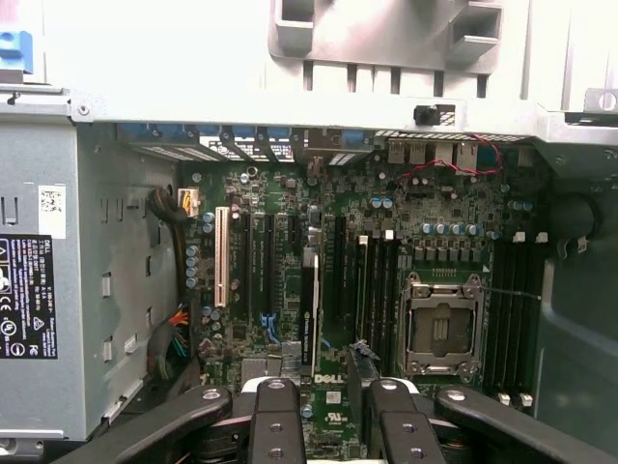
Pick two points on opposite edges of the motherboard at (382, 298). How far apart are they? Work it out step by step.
Physical size ≈ 27.2 cm
Opposite edges: (194, 318), (496, 287)
Apparent size = √((496 − 194)² + (318 − 287)²) = 304 px
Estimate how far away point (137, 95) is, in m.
0.178
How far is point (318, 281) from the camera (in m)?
0.265
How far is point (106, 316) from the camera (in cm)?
21.9
